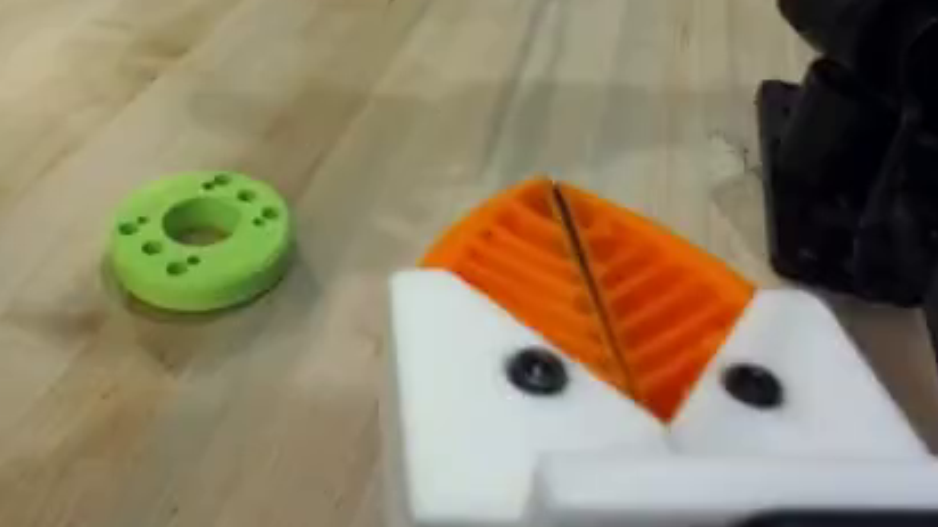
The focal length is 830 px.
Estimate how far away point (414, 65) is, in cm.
57.9
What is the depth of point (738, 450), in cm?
10.5
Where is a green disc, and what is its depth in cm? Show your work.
Location: (201, 247)
Edges: (110, 241), (293, 241)
Size in the image = 293 − 110 = 183 px
Actual size ≈ 8.5 cm
Distance from the camera = focal length × actual size / size in the image = 830 × 8.5 / 183 = 38.6 cm
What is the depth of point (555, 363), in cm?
11.6
